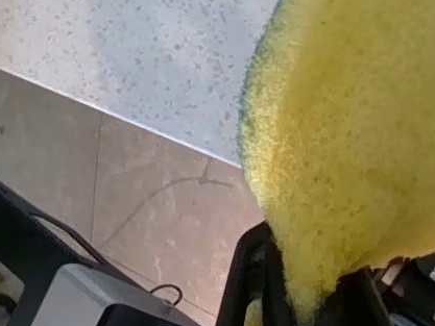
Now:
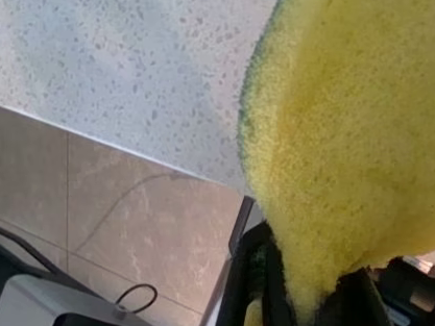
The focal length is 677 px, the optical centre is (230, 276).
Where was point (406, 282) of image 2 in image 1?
[430, 299]
